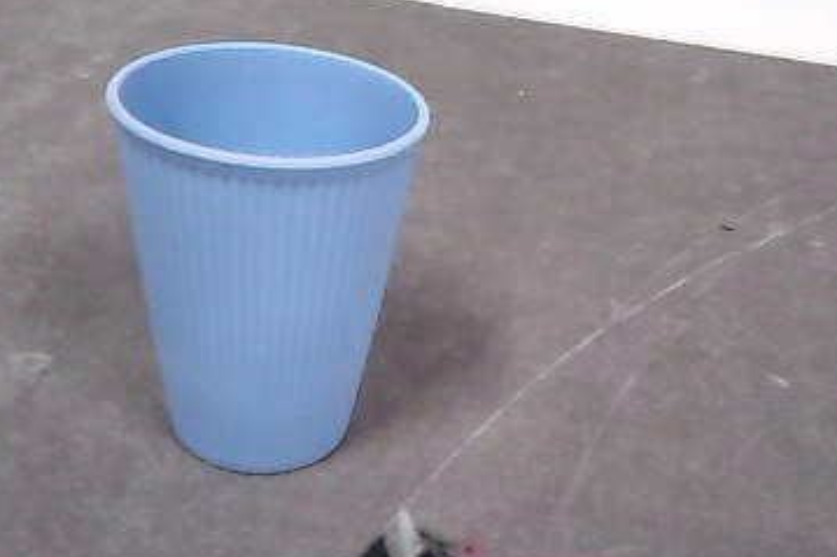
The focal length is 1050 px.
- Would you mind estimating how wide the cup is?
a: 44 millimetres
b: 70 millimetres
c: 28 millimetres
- b
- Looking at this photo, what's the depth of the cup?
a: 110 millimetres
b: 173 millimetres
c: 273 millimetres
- c
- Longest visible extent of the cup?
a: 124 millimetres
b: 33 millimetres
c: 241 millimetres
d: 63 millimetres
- a
